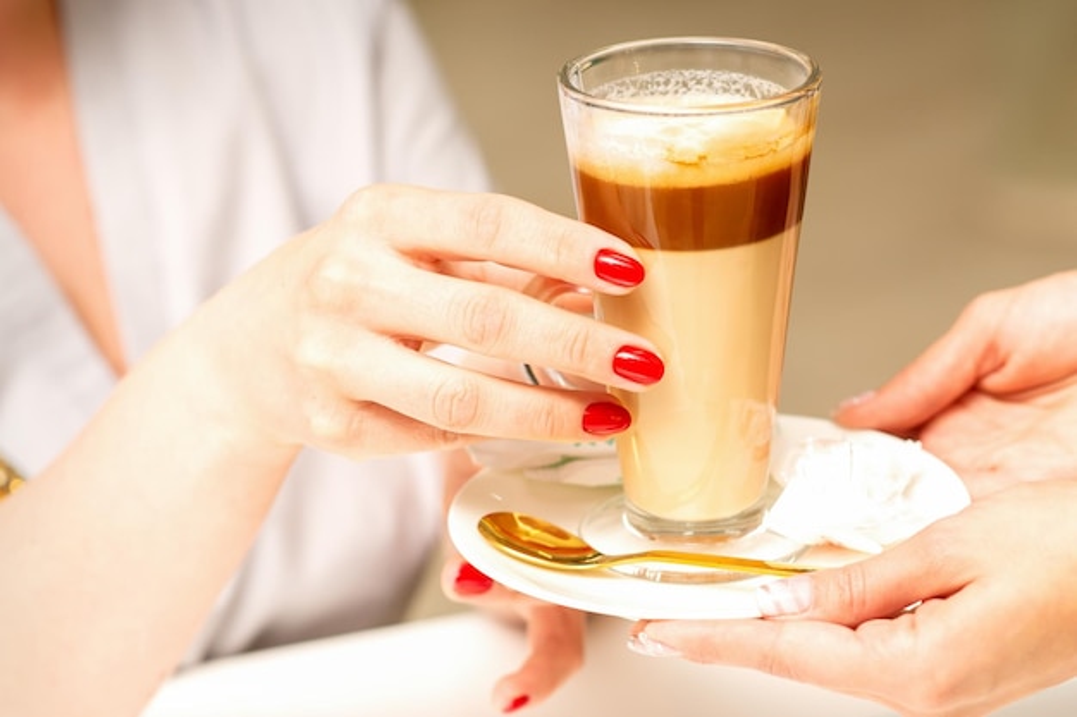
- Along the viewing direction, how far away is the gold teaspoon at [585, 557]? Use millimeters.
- About 537 mm.
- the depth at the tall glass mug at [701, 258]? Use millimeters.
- About 519 mm.
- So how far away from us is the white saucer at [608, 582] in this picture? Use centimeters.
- About 53.1 cm.
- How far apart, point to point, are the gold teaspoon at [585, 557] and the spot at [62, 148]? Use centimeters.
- About 31.1 cm.
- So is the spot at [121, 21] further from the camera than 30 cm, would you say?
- Yes.
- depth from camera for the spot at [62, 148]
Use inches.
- About 28.5 in.
